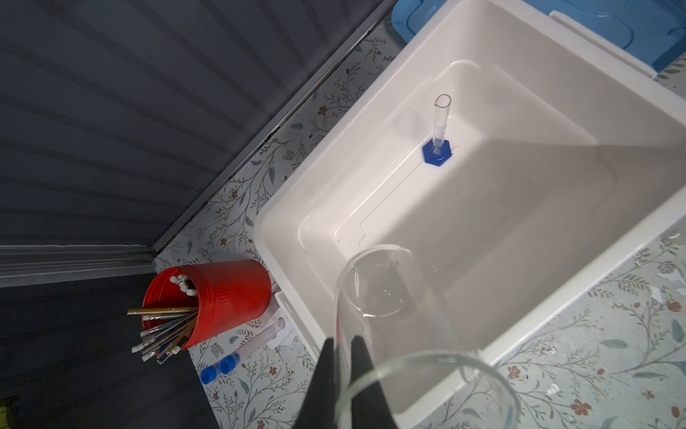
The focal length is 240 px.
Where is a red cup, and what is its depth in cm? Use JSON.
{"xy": [232, 285], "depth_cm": 36.1}
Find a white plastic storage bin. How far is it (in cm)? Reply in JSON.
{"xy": [556, 188], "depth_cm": 30.5}
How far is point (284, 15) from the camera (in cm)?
37.3
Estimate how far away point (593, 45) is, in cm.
18.5
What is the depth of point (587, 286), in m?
0.17
